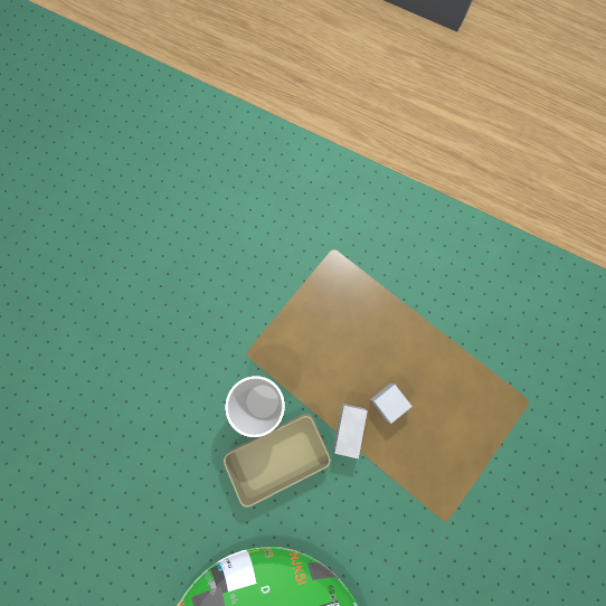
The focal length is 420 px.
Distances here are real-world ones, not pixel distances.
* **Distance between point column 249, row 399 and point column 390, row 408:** 19.8 cm
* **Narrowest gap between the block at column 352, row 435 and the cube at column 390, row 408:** 1.5 cm
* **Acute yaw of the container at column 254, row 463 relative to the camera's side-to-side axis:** 25 degrees
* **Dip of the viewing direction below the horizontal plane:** 81 degrees
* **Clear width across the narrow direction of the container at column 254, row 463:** 6.9 cm
